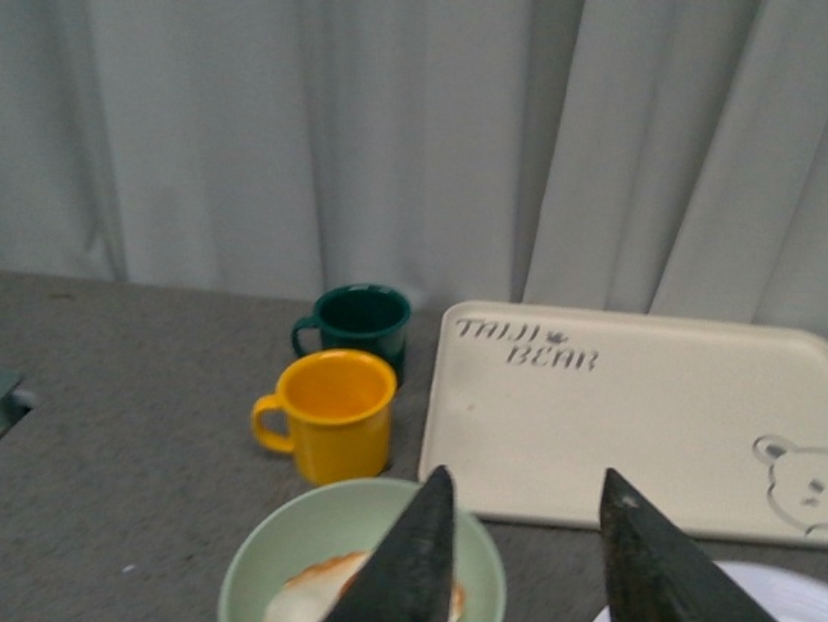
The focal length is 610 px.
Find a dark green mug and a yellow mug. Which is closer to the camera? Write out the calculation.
Dark green mug: pixel (356, 317), depth ~ 50.5 cm
Yellow mug: pixel (335, 393), depth ~ 42.9 cm
Comparison: 42.9 < 50.5
Closer to the camera: yellow mug
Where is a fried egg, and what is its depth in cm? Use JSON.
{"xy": [307, 596], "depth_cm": 32.0}
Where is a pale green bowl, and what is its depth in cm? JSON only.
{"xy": [338, 518], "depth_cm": 34.3}
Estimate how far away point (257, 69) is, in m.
0.495
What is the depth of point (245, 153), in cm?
53.9
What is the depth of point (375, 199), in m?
0.566
